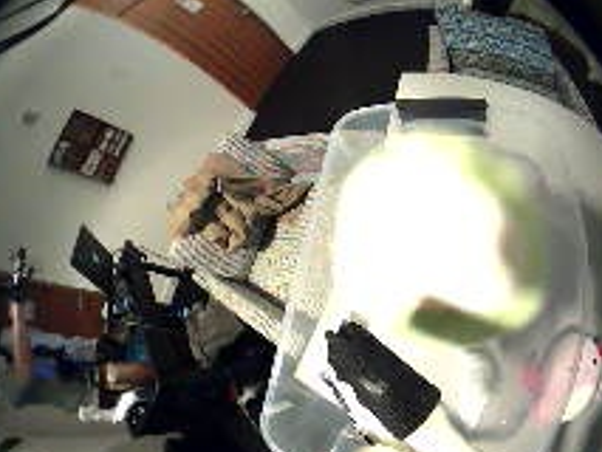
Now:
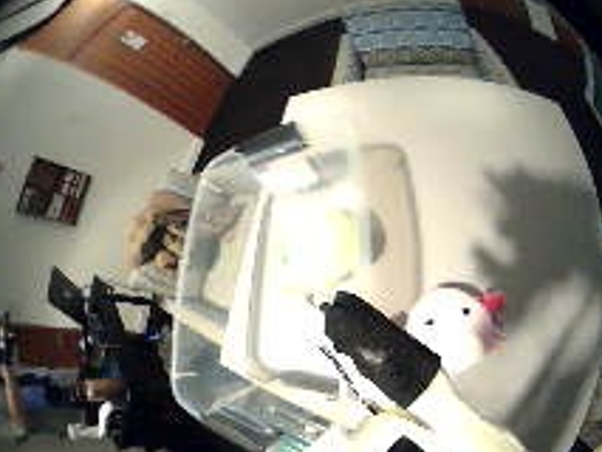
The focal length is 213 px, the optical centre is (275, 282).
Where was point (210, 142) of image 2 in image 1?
[261, 115]
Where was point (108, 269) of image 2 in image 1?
[145, 234]
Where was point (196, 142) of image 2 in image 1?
[247, 113]
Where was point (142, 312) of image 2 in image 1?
[171, 283]
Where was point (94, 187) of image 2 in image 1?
[135, 147]
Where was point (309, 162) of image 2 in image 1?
[483, 154]
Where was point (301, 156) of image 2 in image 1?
[478, 144]
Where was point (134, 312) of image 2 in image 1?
[163, 283]
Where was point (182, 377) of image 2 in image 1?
[275, 414]
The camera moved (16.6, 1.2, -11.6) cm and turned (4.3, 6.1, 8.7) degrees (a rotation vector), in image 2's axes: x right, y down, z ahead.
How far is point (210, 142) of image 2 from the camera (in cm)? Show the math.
Match in image 1: (261, 115)
Lens distortion: too large to triangulate
Estimated depth ≈ 234.6 cm
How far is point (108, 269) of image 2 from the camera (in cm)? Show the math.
Match in image 1: (145, 234)
Lens distortion: too large to triangulate
Estimated depth ≈ 201.9 cm
